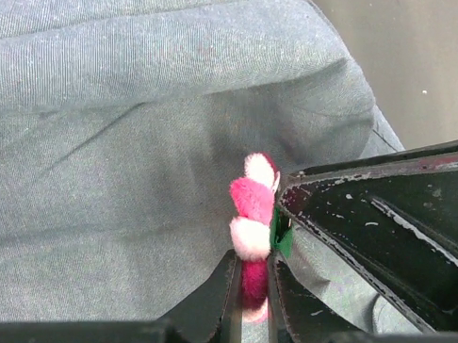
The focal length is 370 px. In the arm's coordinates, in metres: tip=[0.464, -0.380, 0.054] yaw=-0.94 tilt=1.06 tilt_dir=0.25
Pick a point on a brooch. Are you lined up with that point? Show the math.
Brooch: at (253, 206)
Going straight down, the gripper lands at: (226, 256)
Error right in the image ≈ -0.014 m (measured in the arm's xy plane; from this camera angle, the point appears right of the landing spot)
Error up in the image ≈ 0.019 m
Image right, in the arm's axes = (cos(yaw), sin(yaw)) = (cos(-0.94), sin(-0.94)) = (0.590, -0.808)
Image up, in the arm's axes = (-sin(yaw), cos(yaw)) = (0.808, 0.590)
Move = error right × image right + error up × image up = -0.014 × (0.590, -0.808) + 0.019 × (0.808, 0.590) = (0.007, 0.023) m
New position = tip + move = (0.464, -0.380) + (0.007, 0.023) = (0.471, -0.357) m
Length of the move = √(0.007² + 0.023²) = 0.024 m
Lined up (within 0.02 m)? 0.024 ≥ 0.02, so no
